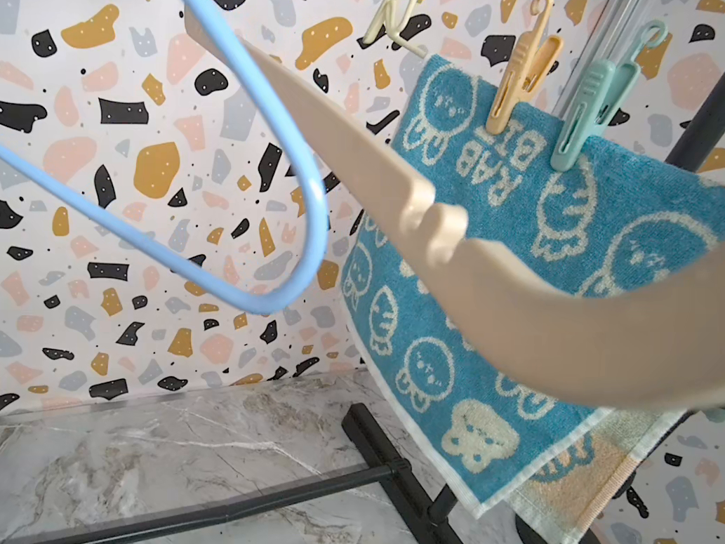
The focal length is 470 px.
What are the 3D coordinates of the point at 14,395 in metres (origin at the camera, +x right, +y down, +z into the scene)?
(-0.453, 0.150, 0.519)

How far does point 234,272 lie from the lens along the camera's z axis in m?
0.63

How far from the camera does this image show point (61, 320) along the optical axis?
1.691 ft

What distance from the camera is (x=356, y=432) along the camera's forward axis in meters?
0.71

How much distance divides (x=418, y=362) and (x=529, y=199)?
0.14 metres

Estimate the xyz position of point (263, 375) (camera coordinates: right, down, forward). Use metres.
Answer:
(-0.167, 0.163, 0.766)

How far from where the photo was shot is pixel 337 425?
0.75 m

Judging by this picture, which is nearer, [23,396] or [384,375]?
[384,375]

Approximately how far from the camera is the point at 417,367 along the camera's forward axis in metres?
0.41

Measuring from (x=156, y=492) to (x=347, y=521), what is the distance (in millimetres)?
252

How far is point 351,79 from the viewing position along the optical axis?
60.6cm

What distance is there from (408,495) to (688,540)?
34.9 centimetres

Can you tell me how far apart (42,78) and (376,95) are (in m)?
0.39

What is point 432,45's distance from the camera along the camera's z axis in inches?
25.62

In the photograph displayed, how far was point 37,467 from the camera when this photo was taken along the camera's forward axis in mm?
490

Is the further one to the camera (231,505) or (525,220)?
(231,505)

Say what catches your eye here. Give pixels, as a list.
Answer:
- teal rabbit-print terry towel (396, 312)
- mint-green plastic clothespin (592, 102)
- peach plastic clothespin (514, 76)

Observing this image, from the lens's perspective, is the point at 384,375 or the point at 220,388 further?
the point at 220,388
